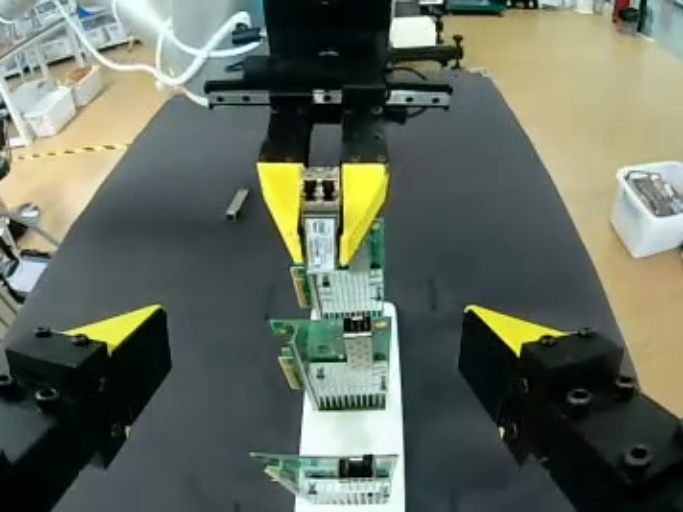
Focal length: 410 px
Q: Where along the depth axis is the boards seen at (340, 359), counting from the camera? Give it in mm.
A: The boards seen at (340, 359) sits about 240 mm away.
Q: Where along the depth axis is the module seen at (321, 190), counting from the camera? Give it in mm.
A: The module seen at (321, 190) sits about 142 mm away.
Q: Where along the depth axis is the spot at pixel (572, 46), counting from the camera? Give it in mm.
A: The spot at pixel (572, 46) sits about 2449 mm away.
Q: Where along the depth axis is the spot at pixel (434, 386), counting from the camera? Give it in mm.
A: The spot at pixel (434, 386) sits about 330 mm away.
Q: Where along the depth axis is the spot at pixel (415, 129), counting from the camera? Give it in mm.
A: The spot at pixel (415, 129) sits about 597 mm away.
